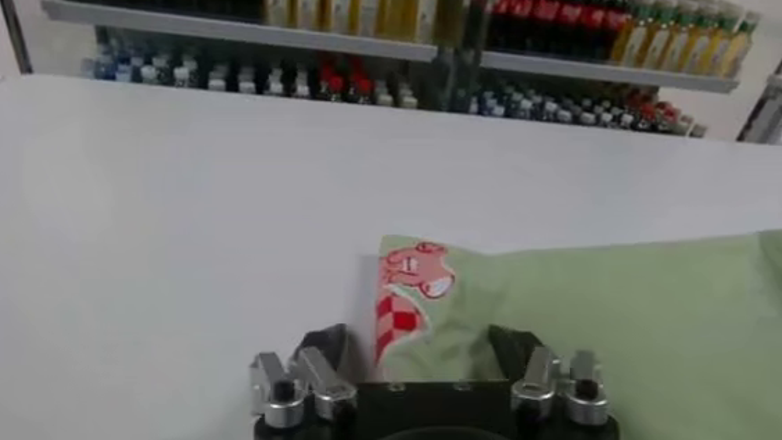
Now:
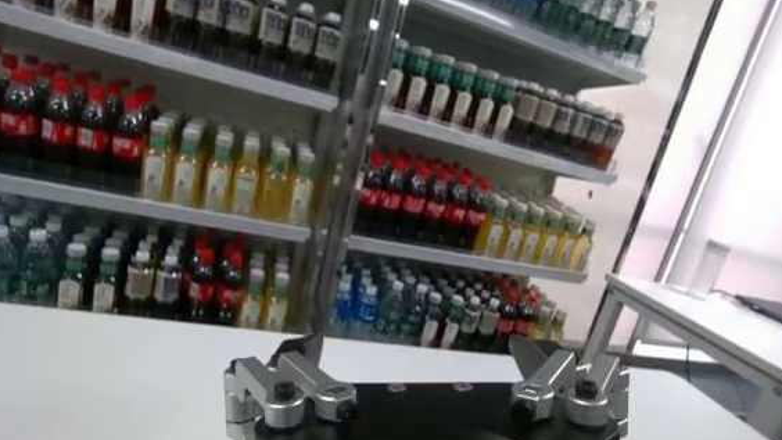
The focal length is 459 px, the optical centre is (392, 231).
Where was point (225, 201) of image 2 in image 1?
[349, 22]
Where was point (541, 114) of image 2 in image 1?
out of view
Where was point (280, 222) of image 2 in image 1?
[406, 41]
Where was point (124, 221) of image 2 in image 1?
[249, 57]
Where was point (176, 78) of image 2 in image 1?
out of view
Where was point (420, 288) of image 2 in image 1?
[549, 106]
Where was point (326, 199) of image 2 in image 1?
[454, 10]
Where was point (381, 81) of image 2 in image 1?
out of view
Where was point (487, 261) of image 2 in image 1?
[624, 72]
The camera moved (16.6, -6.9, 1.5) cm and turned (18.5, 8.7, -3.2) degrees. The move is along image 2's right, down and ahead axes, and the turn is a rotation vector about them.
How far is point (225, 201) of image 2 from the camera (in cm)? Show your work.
In image 1: (349, 22)
Lens distortion: small
Corrected for the turn = (349, 22) rotated by (-18.5, -8.7, 3.2) degrees = (291, 177)
Shift in x = 291 - 225 = 66 px
Pixels from centre = 291 - 392 = -101 px
Depth = (focal length × move right - pixels from centre × move ahead) / shift = (459 × 16.6 - (-101) × 1.5) / 66 = (7619.4 - (-151.5)) / 66 = 7770.9 / 66 = 117.7 cm
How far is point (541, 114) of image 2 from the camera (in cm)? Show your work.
In image 1: out of view, so can't triangulate
Depth ≈ 141.9 cm
